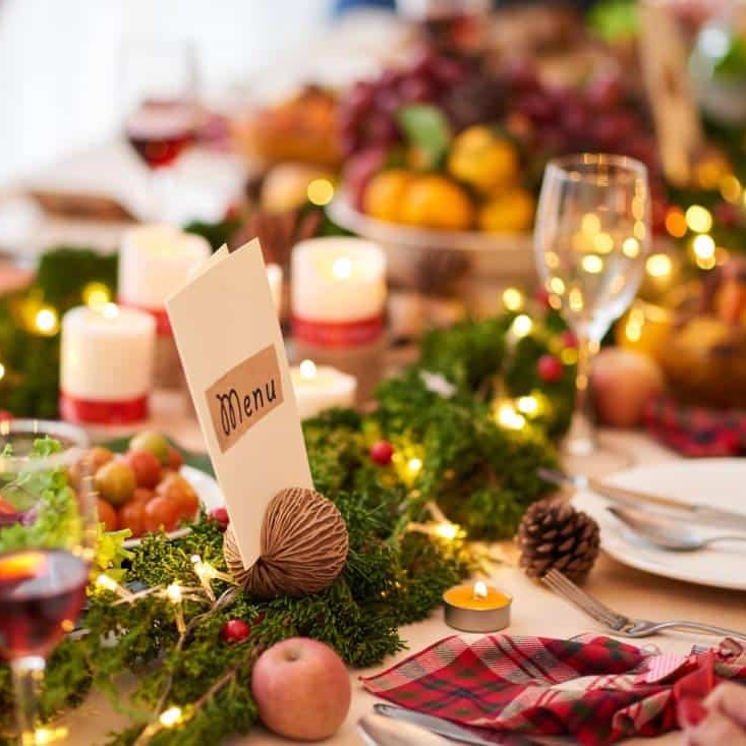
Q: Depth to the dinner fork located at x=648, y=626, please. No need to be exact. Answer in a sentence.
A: Seen from the camera, the dinner fork located at x=648, y=626 lies at a depth of 1.3 m.
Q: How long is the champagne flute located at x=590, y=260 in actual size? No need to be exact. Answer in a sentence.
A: Along its longest axis, the champagne flute located at x=590, y=260 measures 0.2 m.
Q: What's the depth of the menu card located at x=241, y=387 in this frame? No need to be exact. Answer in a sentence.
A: Looking through the camera, the menu card located at x=241, y=387 is about 1.2 m away.
